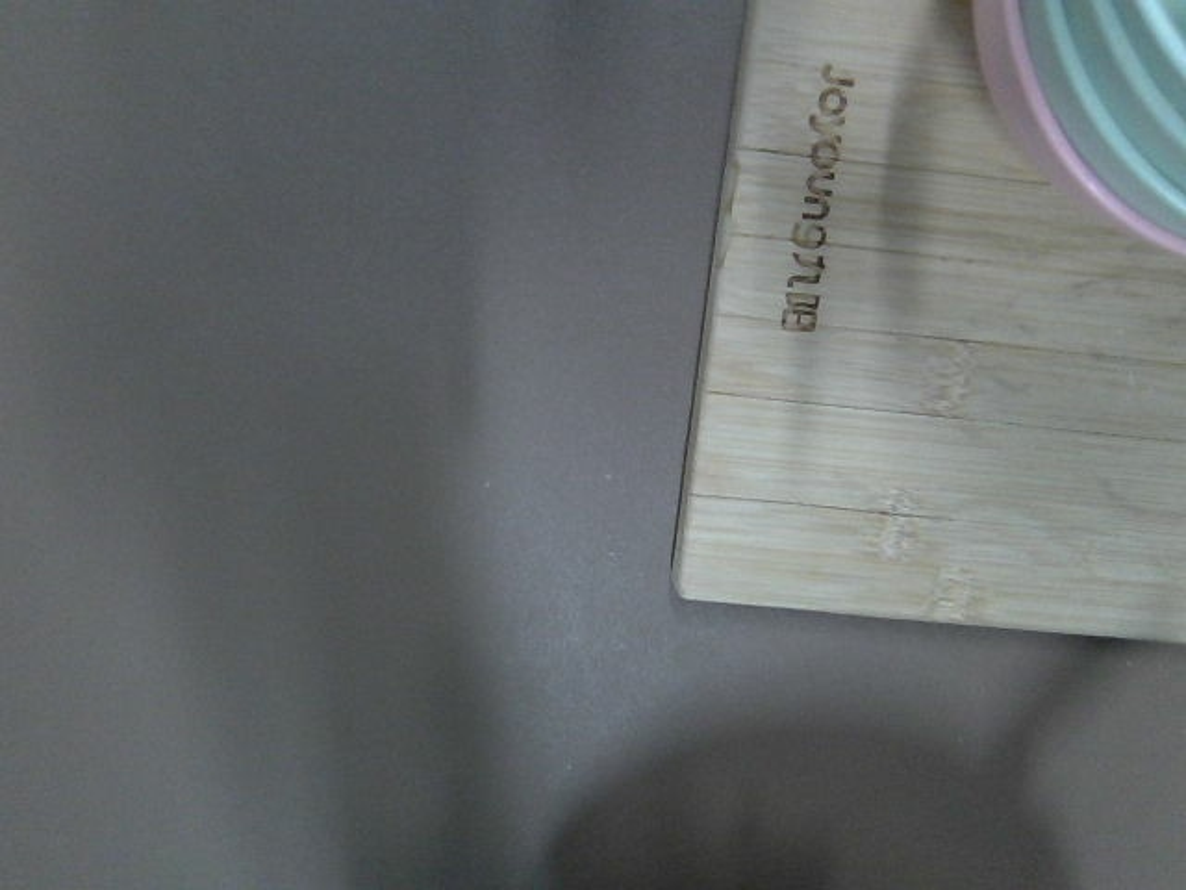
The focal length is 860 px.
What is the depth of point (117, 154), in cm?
24.8
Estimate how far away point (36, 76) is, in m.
0.243
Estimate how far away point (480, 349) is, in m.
0.262
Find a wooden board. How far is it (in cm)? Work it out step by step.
Pixel: (957, 453)
Endpoints: (928, 618), (975, 62)
Span in the image = √((975 − 928)² + (618 − 62)²) = 558 px
Physical span ≈ 16.1 cm
Distance = focal length × physical span / span in the image = 860 × 16.1 / 558 = 24.8 cm
